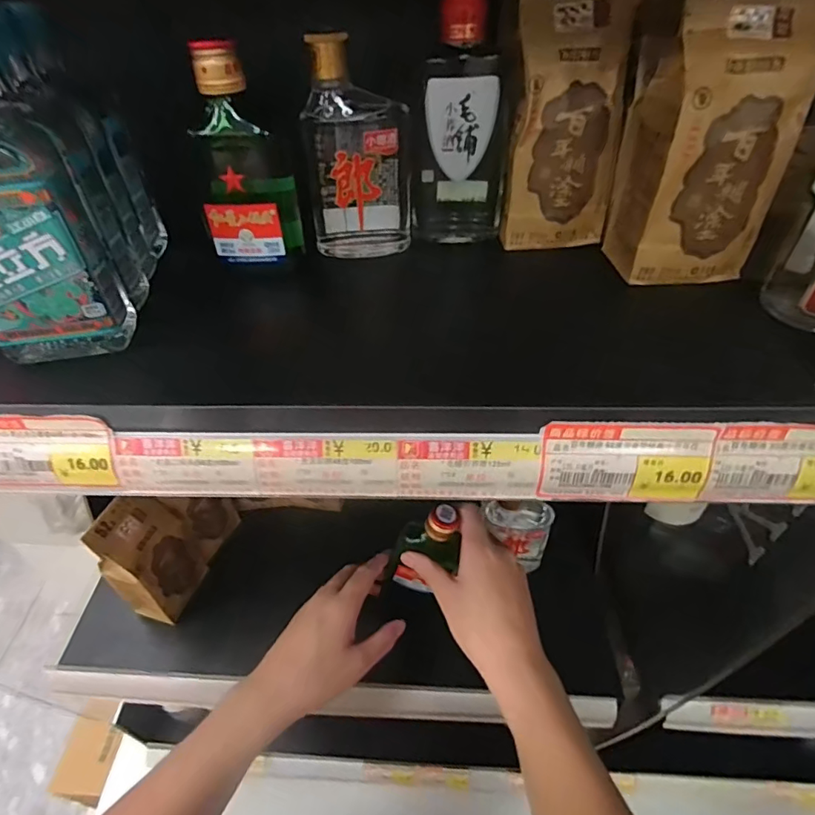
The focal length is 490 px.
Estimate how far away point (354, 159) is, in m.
0.301
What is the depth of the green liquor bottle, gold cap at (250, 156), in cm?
29.7
